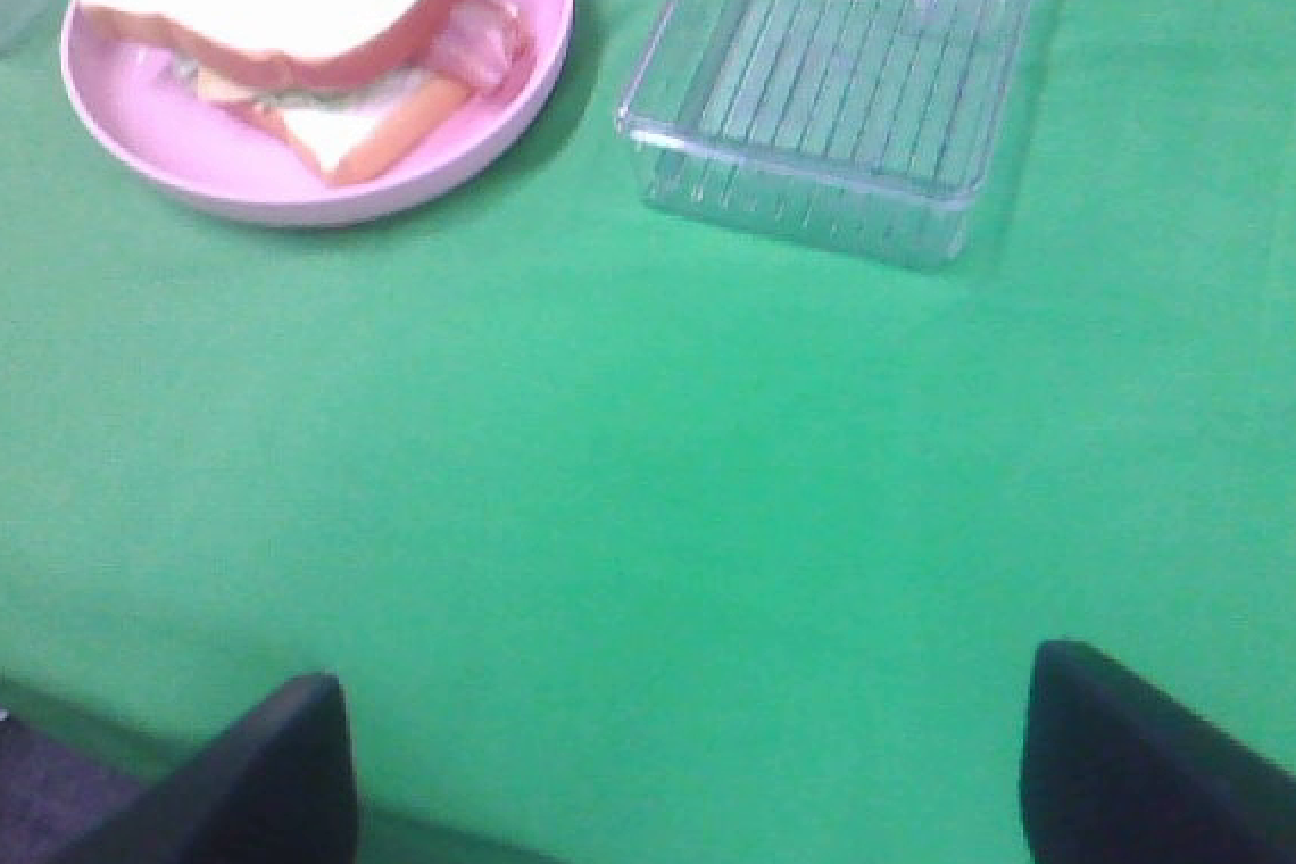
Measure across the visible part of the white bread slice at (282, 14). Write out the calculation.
True size ~ 14.2 cm
Edge pixels: (85, 14), (446, 14)
Apparent size = 446 - 85 = 361 px
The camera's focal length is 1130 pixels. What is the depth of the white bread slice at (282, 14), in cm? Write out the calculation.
Depth = focal length * true size / apparent size = 1130 * 14.2 / 361 = 44.4 cm
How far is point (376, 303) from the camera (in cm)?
43.0
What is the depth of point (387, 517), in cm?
38.6
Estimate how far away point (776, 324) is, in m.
0.419
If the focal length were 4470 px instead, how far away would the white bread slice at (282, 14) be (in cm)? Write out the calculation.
Depth = focal length * true size / apparent size = 4470 * 14.2 / 361 = 175.8 cm
